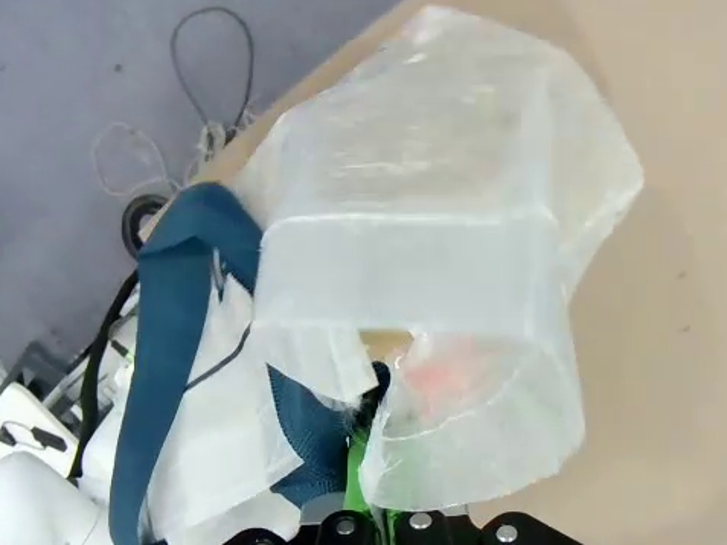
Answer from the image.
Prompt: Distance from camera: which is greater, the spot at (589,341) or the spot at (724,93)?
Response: the spot at (589,341)

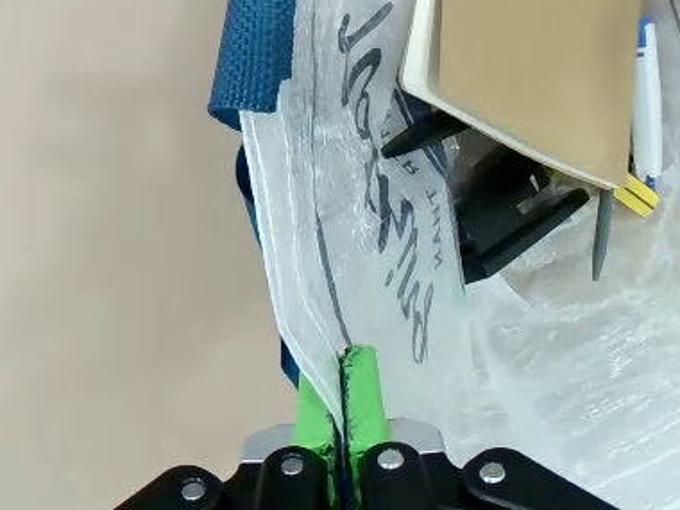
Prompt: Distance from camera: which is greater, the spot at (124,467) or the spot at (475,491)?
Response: the spot at (124,467)

